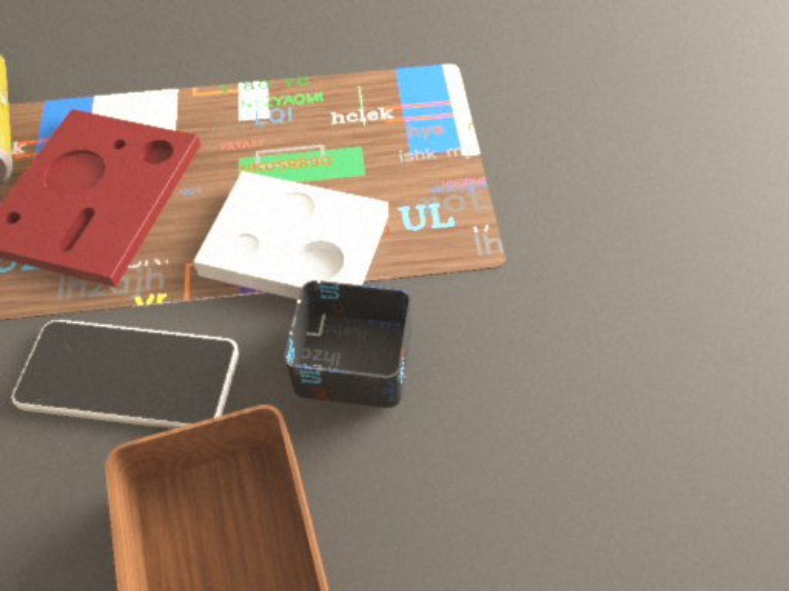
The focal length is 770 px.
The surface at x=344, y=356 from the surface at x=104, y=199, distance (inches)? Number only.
9.3
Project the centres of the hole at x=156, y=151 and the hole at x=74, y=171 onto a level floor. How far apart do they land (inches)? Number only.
2.6
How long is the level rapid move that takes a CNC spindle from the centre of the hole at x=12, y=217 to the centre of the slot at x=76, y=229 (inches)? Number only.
2.1
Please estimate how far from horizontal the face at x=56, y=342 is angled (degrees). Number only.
0
